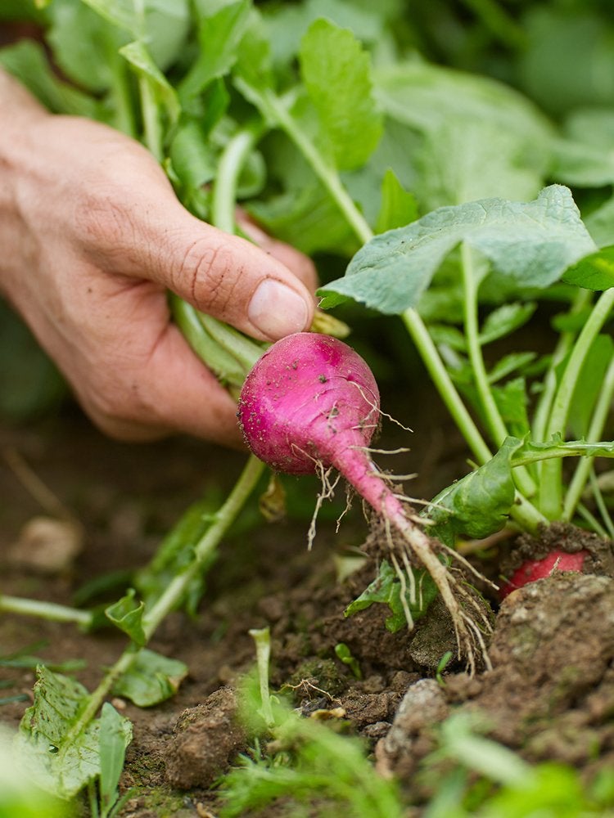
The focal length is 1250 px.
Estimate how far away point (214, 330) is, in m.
0.40
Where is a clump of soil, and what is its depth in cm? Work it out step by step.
Pixel: (205, 741)
Opposite edges: (177, 788), (233, 691)
Size in the image = sqrt((233 - 177)**2 + (788 - 691)**2) = 112 px
Actual size ~ 3.0 cm
Distance = focal length * actual size / size in the image = 1250 * 3.0 / 112 = 33.5 cm
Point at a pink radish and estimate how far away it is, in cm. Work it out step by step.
Pixel: (338, 435)
Opposite edges: (269, 349), (483, 651)
Size in the image = sqrt((483 - 269)**2 + (651 - 349)**2) = 370 px
Actual size ~ 10.5 cm
Distance = focal length * actual size / size in the image = 1250 * 10.5 / 370 = 35.5 cm
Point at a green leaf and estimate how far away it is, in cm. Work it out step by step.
Pixel: (479, 226)
Opposite edges: (319, 290), (580, 222)
Size in the image = sqrt((580 - 319)**2 + (290 - 222)**2) = 270 px
Actual size ~ 6.9 cm
Distance = focal length * actual size / size in the image = 1250 * 6.9 / 270 = 31.9 cm
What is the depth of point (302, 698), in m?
0.35
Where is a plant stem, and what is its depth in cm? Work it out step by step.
Pixel: (408, 315)
Opposite edges: (270, 92), (532, 528)
Size in the image = sqrt((532 - 270)**2 + (528 - 92)**2) = 509 px
Actual size ~ 16.4 cm
Distance = focal length * actual size / size in the image = 1250 * 16.4 / 509 = 40.3 cm
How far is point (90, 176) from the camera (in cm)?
40.8
